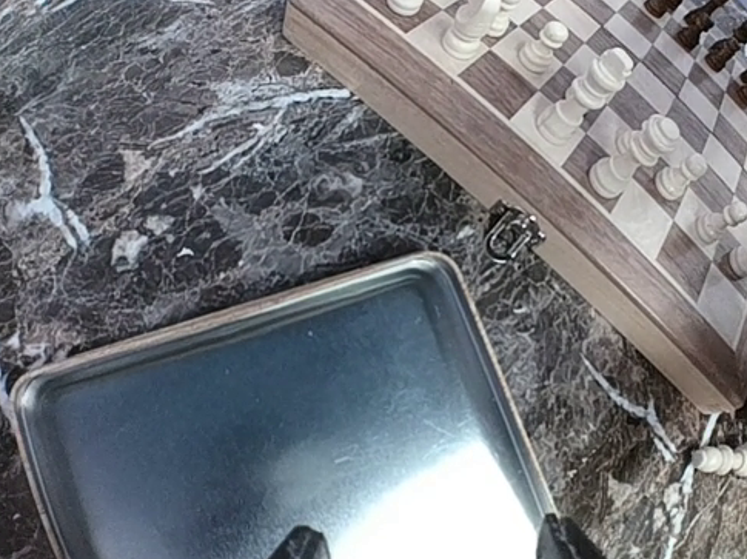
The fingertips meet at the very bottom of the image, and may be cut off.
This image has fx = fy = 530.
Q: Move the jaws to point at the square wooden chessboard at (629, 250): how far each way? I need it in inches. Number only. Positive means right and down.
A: 3.5, -0.1
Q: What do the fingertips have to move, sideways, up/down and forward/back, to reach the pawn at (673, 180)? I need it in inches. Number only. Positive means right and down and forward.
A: 4.7, -1.1, 6.8
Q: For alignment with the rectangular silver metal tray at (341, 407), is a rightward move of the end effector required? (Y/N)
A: N
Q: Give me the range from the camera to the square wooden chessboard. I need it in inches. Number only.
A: 8.8
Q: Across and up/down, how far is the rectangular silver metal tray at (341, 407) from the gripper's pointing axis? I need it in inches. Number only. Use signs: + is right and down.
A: -1.3, 1.3
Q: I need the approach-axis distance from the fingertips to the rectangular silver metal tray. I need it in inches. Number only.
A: 3.3
